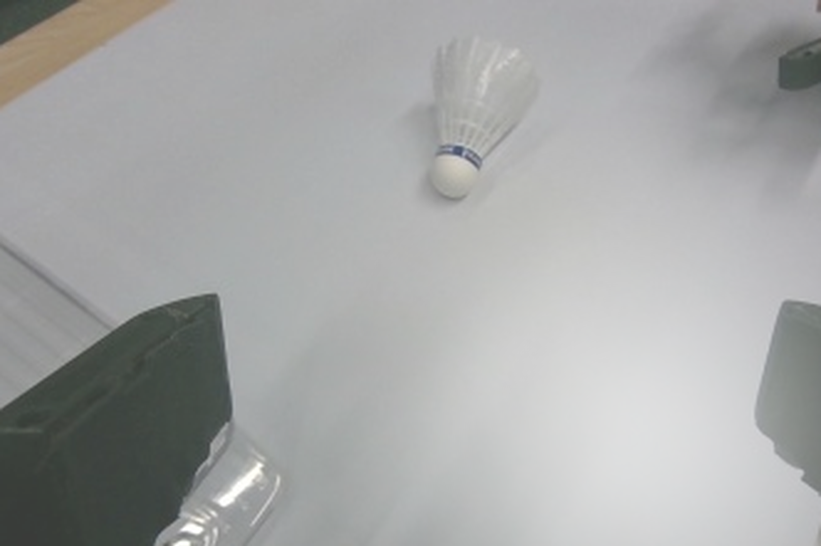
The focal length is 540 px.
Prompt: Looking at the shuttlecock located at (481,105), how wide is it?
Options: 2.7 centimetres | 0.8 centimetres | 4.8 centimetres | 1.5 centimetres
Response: 4.8 centimetres

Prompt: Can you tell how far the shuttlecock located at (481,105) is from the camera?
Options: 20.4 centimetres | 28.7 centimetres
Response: 28.7 centimetres

